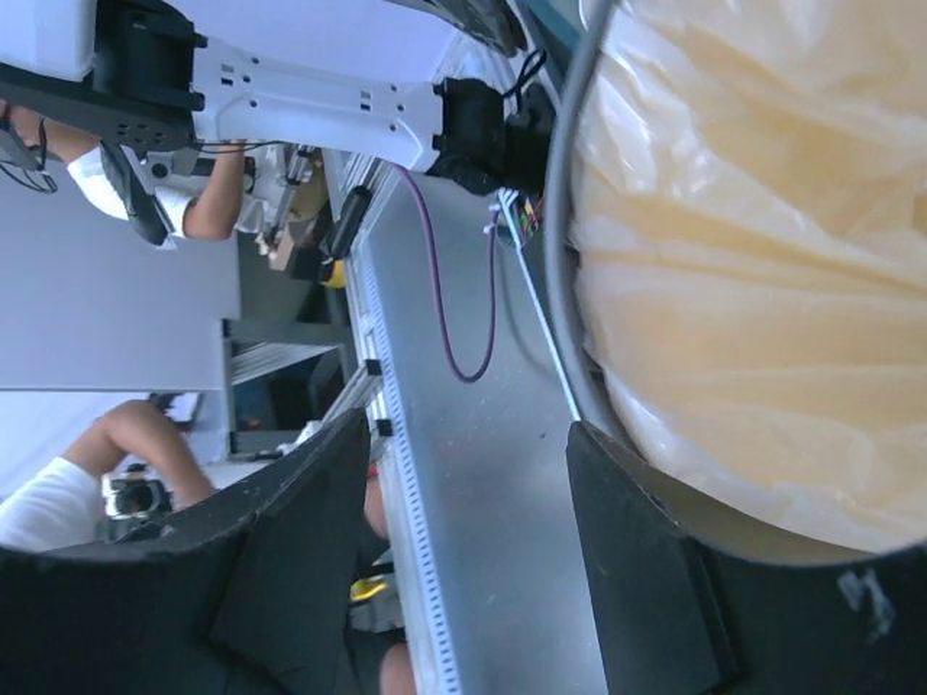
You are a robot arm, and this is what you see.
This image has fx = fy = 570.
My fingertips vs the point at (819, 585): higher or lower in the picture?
higher
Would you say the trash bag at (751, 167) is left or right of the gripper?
right
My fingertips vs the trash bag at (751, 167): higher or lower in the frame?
lower
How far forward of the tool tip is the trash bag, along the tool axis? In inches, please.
3.4 inches
